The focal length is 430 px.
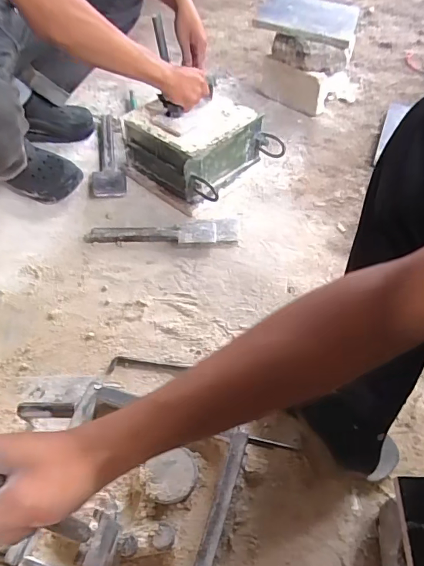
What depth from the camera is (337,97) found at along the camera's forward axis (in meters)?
1.292

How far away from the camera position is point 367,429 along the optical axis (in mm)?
552

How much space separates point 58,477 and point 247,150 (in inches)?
36.22

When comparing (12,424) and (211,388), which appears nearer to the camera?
(211,388)

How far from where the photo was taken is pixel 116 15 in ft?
3.638

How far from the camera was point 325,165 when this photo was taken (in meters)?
1.112

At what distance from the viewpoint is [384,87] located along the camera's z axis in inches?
53.41

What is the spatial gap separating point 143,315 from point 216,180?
37.9cm

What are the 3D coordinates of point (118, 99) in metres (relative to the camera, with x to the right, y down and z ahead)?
(-0.256, -0.495, 1.252)

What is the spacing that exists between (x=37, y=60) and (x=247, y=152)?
0.488 meters

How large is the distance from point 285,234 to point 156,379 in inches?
16.86

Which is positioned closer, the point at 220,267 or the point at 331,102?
the point at 220,267

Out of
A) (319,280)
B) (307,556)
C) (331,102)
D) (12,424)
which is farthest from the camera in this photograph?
(331,102)

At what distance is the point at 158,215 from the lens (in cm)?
99.1

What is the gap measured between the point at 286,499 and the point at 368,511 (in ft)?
0.398

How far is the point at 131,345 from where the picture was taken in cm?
79.5

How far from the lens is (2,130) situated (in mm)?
657

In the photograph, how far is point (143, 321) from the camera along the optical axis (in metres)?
0.827

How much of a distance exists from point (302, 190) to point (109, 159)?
18.68 inches

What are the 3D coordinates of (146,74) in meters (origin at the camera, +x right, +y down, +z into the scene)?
(-0.120, -0.383, 0.857)

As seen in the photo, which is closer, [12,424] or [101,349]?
[12,424]

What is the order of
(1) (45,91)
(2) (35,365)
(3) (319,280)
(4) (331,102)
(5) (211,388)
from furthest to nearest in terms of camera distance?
(4) (331,102)
(1) (45,91)
(3) (319,280)
(2) (35,365)
(5) (211,388)

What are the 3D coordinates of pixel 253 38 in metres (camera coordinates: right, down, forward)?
(0.136, -0.776, 1.477)
